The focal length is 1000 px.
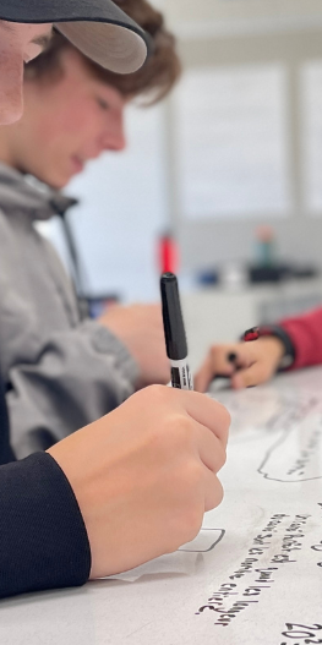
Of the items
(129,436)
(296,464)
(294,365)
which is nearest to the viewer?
(129,436)

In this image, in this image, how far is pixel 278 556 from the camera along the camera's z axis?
0.57 meters

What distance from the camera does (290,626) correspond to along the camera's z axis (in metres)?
0.47

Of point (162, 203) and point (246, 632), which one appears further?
point (162, 203)

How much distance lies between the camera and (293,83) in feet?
11.3

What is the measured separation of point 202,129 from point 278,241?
19.0 inches

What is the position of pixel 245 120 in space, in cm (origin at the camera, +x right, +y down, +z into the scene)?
(30, -71, 353)

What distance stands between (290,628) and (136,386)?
71 centimetres

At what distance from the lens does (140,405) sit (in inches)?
23.5

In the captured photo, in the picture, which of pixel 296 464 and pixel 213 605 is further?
pixel 296 464

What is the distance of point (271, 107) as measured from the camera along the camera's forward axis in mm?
3497

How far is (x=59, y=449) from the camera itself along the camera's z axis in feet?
1.90

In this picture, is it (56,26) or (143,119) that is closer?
(56,26)

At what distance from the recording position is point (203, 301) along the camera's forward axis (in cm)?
298

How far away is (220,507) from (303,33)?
9.78 ft

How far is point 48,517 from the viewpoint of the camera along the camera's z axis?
540 millimetres

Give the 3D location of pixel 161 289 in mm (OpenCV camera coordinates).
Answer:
(0, -22, 674)

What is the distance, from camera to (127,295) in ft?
12.0

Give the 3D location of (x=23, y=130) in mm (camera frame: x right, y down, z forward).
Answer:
(-169, -238, 1252)

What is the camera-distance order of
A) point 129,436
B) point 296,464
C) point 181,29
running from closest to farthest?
point 129,436 → point 296,464 → point 181,29

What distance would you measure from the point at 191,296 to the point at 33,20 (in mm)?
2435

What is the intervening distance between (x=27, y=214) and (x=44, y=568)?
736 mm

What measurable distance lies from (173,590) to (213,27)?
3.18 meters
